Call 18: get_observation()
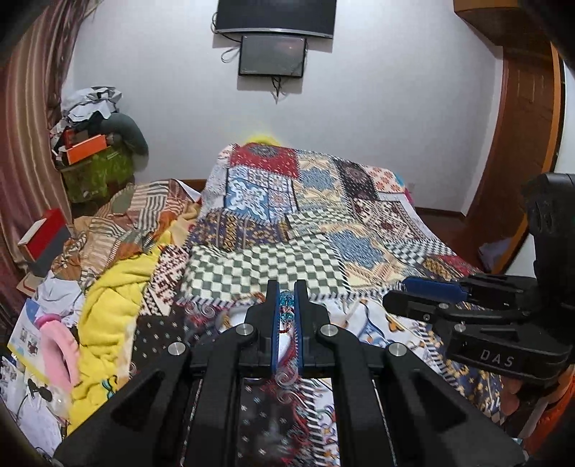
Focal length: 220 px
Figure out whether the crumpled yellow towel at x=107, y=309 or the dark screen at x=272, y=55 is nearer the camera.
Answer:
The closer one is the crumpled yellow towel.
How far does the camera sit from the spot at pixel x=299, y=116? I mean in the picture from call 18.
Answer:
Looks like 1332 millimetres.
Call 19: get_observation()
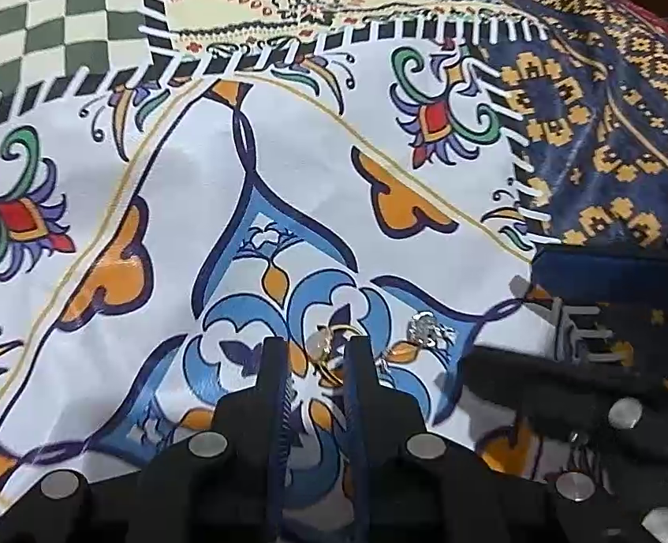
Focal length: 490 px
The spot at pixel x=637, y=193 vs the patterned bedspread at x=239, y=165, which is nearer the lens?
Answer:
The patterned bedspread at x=239, y=165 is the nearer one.
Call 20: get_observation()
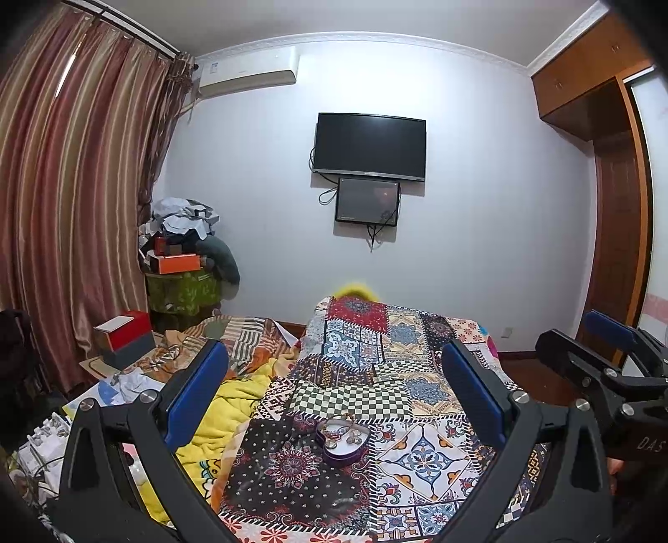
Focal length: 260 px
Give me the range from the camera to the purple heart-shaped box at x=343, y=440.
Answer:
The camera is 384 millimetres from the purple heart-shaped box at x=343, y=440.
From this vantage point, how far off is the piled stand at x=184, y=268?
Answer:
Maybe 1404 millimetres.
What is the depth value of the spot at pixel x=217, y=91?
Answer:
Maybe 1592 millimetres.
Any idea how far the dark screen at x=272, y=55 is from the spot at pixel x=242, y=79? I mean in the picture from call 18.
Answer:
Looks like 254 millimetres.
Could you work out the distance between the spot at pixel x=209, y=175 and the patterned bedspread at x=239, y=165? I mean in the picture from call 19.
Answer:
Looks like 9 millimetres.
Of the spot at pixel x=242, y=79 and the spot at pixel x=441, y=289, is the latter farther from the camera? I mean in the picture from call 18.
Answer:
No.
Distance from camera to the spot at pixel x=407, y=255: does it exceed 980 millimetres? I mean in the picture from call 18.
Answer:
No.
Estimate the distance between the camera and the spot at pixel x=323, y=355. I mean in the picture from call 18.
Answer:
The spot at pixel x=323, y=355 sits about 69 millimetres away.
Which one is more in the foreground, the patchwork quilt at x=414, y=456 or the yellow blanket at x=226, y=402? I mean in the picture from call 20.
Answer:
The patchwork quilt is nearer.
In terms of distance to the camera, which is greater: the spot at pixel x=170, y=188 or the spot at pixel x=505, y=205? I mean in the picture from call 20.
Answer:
That's the spot at pixel x=170, y=188.
